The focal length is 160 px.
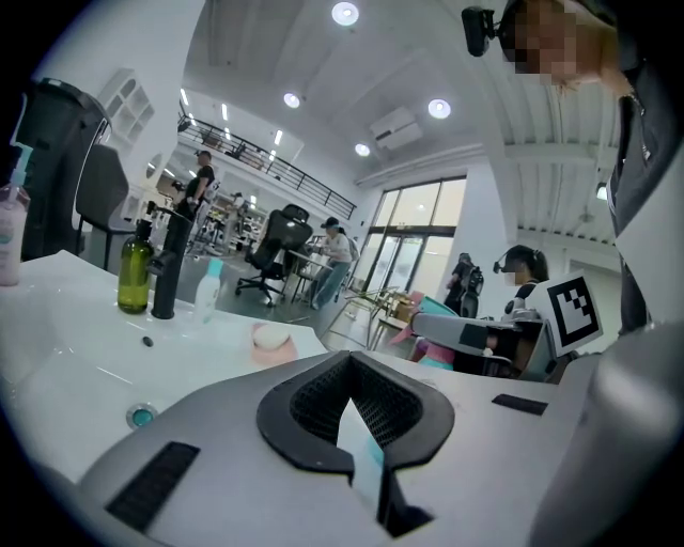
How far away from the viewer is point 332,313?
2.38 m

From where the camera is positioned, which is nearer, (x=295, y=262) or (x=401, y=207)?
(x=295, y=262)

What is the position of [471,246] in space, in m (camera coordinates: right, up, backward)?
(2.599, 0.524, -2.845)

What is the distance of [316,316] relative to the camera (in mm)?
1950

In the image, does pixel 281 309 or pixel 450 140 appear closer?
pixel 281 309

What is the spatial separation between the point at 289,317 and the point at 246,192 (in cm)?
490.8

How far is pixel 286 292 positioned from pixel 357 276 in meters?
3.65

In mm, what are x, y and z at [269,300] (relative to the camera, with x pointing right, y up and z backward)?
(-829, -318, -1643)

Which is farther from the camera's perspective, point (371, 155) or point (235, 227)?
point (371, 155)

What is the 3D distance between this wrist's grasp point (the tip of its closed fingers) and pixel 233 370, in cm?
21.1

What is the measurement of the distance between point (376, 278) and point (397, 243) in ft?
4.12

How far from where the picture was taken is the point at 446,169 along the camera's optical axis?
3685 millimetres

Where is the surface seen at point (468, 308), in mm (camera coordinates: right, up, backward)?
(1669, -504, -1876)

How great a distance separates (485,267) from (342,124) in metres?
5.68

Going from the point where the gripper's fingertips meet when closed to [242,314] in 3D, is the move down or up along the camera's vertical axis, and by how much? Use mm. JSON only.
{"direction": "down", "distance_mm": 315}

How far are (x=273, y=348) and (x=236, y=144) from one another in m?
6.36

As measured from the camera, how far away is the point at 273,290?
192.3 centimetres

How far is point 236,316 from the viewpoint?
0.32m

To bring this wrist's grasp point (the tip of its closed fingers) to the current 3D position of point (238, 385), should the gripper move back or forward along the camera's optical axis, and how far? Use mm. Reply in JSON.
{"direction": "back", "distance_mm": 45}

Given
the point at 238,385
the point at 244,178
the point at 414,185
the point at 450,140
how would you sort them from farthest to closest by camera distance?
the point at 414,185
the point at 244,178
the point at 450,140
the point at 238,385

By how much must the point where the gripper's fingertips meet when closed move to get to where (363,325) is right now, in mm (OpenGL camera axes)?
(261, -776, -2292)

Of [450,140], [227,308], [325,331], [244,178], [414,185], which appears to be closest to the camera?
[227,308]

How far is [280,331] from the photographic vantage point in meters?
0.33

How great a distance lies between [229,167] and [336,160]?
3.72 m

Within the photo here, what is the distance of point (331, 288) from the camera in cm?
232.8

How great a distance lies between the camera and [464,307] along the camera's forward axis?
188.5 cm

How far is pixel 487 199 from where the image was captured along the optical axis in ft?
8.88
